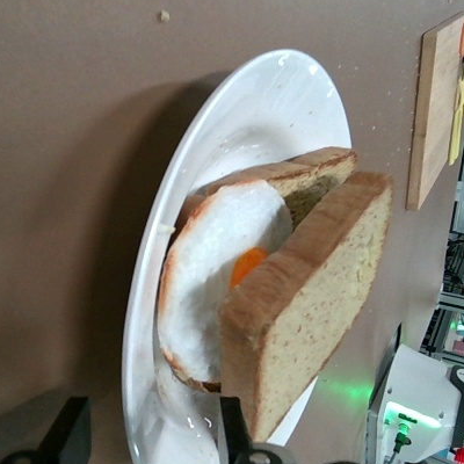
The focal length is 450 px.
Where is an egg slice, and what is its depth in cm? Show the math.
Position in the image: (244, 217)
Edges: (172, 366), (258, 180)
Span in the image = √((258 - 172)² + (366 - 180)²) = 205 px
Real span ≈ 8.7 cm
Depth = focal length × real span / span in the image = 450 × 8.7 / 205 = 19.1 cm
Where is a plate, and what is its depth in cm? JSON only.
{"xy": [275, 111], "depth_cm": 21.1}
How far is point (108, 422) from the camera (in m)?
0.19
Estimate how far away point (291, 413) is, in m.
0.28
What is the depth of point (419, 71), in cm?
56.7
